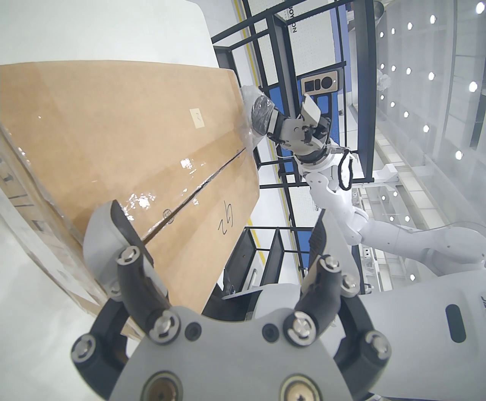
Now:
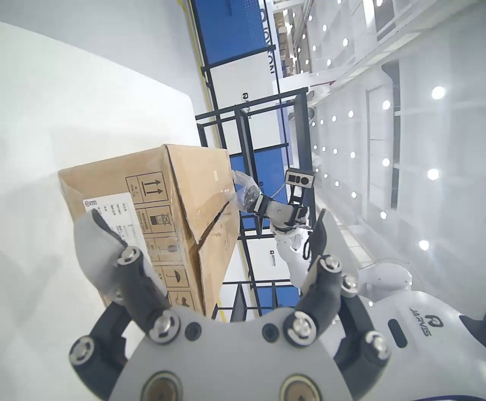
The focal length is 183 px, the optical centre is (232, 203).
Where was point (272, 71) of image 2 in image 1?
out of view
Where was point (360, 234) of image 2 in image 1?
[426, 177]
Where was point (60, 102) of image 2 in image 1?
out of view
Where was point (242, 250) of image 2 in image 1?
[284, 196]
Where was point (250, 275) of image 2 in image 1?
[290, 219]
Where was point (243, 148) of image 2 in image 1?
[280, 72]
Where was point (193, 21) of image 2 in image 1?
out of view
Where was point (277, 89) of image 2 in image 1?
out of view
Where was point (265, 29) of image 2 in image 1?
out of view
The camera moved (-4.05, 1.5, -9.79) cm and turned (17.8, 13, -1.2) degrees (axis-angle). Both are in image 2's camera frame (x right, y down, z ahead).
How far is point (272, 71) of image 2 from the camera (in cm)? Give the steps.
Match in image 1: out of view, so can't triangulate
Depth by eye ≈ 262.5 cm
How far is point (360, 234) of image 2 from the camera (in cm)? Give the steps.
Match in image 1: (426, 177)
Lens distortion: too large to triangulate
Depth by eye ≈ 516.4 cm
